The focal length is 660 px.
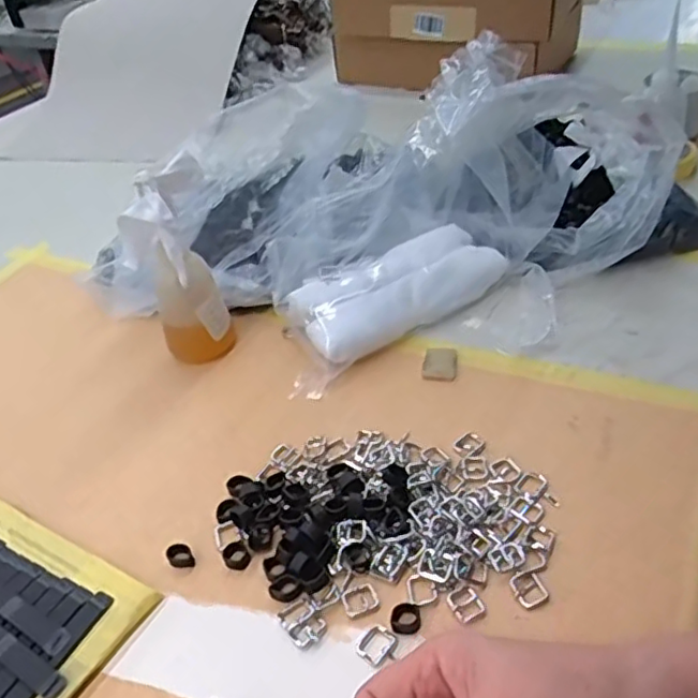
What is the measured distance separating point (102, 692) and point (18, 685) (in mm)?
50

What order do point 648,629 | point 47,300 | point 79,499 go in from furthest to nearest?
point 47,300
point 79,499
point 648,629

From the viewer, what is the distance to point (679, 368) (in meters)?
0.562

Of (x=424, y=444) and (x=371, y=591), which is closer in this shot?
(x=371, y=591)

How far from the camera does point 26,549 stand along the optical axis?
19.13 inches

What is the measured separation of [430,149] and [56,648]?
0.481 metres

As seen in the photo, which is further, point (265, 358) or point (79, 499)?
point (265, 358)

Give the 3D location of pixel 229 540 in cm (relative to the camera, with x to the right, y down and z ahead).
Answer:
(-8.6, 13.8, 47.6)

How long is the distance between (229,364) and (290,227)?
0.153 metres

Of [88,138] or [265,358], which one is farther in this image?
[88,138]

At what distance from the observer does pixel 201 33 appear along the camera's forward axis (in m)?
1.237

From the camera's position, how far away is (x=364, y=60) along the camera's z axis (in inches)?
45.54

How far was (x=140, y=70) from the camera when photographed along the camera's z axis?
47.71 inches

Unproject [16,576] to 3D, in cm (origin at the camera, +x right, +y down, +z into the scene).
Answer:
(-23.2, 15.9, 46.4)

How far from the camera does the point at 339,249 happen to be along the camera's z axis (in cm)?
68.6

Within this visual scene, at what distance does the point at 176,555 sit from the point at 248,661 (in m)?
0.097

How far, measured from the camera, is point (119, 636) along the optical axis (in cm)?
42.8

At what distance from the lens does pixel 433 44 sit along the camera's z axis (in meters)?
1.035

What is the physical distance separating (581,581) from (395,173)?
1.381 ft

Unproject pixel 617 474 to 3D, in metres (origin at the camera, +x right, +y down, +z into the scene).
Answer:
(0.198, 0.093, 0.484)

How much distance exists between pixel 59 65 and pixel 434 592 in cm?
124.6

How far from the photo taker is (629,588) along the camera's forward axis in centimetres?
41.1

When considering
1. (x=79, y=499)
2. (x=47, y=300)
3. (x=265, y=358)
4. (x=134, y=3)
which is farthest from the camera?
(x=134, y=3)
